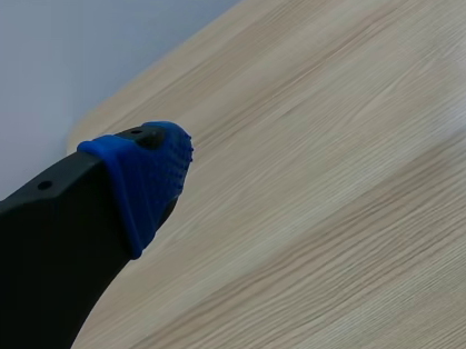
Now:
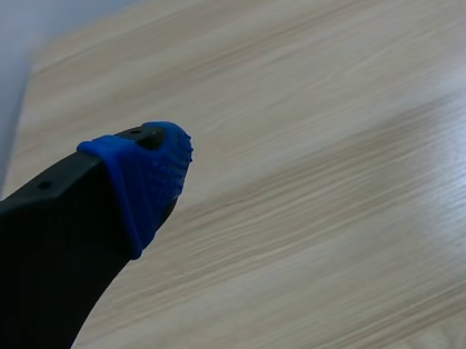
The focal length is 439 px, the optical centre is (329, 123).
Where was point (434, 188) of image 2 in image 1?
[455, 240]
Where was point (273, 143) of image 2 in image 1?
[292, 208]
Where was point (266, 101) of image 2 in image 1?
[280, 162]
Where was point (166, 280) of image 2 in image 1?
out of view
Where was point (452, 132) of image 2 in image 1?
[465, 176]
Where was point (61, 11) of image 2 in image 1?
[81, 90]
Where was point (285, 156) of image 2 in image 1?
[306, 220]
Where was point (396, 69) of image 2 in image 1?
[401, 110]
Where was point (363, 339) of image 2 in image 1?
out of view
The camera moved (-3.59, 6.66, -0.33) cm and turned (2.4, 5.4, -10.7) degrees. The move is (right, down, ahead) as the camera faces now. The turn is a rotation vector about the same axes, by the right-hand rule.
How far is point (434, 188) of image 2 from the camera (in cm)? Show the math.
Same point in image 1: (455, 240)
Lens distortion: small
Without the rotation = (455, 240) rotated by (-2.4, -5.4, 10.7) degrees = (388, 275)
Shift in y = 275 − 188 = 87 px
Pixels from centre = 275 − 123 = 152 px
Depth = (focal length × move down − pixels from centre × move ahead) ÷ shift = (439 × 6.66 − 152 × (-0.33)) ÷ 87 = (2923.74 − (-50.16)) ÷ 87 = 2973.9 ÷ 87 = 34.2 cm
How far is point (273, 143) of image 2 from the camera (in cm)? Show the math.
Same point in image 1: (292, 208)
Lens distortion: small
Without the rotation = (292, 208) rotated by (-2.4, -5.4, 10.7) degrees = (232, 216)
Shift in y = 216 − 143 = 73 px
Pixels from centre = 216 − 123 = 93 px
Depth = (focal length × move down − pixels from centre × move ahead) ÷ shift = (439 × 6.66 − 93 × (-0.33)) ÷ 73 = (2923.74 − (-30.69)) ÷ 73 = 2954.43 ÷ 73 = 40.5 cm
